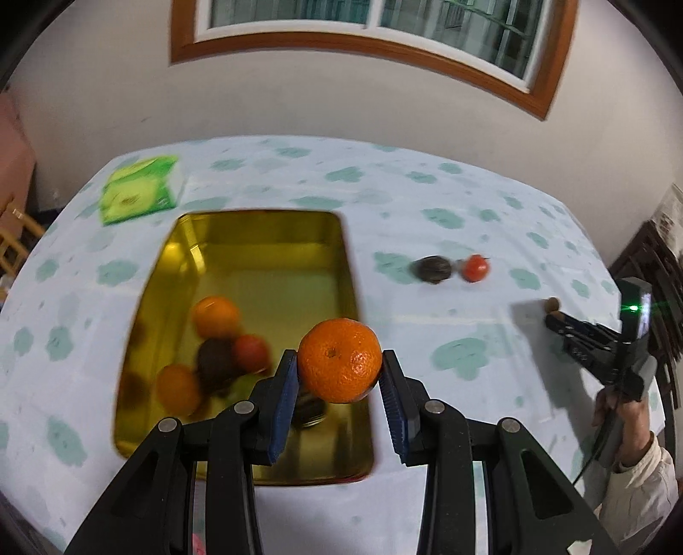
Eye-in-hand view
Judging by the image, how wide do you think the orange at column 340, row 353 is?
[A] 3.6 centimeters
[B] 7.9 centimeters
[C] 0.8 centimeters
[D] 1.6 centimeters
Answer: [A]
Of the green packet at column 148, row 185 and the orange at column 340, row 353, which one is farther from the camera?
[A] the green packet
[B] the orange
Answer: [A]
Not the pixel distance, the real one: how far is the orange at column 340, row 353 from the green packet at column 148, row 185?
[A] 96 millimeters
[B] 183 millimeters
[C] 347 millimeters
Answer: [C]
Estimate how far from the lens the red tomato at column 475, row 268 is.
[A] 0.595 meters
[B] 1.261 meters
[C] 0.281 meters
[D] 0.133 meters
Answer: [C]
